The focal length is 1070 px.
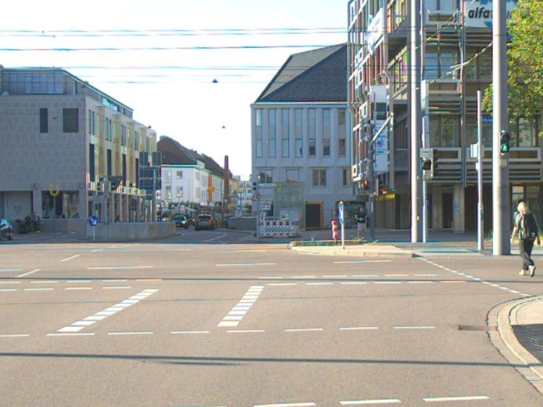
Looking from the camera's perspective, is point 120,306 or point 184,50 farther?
point 184,50

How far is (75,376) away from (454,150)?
58167 millimetres

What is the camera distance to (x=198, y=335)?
12.6 meters

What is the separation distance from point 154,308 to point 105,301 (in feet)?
5.51

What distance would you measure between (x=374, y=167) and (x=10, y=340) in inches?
2179

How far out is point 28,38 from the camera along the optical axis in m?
34.4

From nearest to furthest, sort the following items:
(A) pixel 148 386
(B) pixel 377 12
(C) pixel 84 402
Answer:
(C) pixel 84 402
(A) pixel 148 386
(B) pixel 377 12

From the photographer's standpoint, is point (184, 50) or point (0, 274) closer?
point (0, 274)

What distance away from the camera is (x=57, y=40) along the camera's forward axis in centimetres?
3443

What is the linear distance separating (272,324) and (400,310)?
245 centimetres

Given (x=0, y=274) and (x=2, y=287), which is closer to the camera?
(x=2, y=287)

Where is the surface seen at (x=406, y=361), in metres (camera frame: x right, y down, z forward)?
(1.31, 1.47, 10.26)

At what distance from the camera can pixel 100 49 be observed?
3698 centimetres

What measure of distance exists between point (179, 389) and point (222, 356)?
1933 mm

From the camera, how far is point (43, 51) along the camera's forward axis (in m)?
36.8

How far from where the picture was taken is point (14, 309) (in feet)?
53.3

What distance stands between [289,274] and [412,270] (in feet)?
9.28

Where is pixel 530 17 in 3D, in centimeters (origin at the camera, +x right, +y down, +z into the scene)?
(1363, -939, 5534)

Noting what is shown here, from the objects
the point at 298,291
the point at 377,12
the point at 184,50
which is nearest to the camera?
the point at 298,291

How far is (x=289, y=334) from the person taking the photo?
12.6 meters

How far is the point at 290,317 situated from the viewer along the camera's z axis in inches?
570

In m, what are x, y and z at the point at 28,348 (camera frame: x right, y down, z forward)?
(-2.54, 1.46, 11.51)

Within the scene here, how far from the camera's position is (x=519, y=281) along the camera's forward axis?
20.9 meters
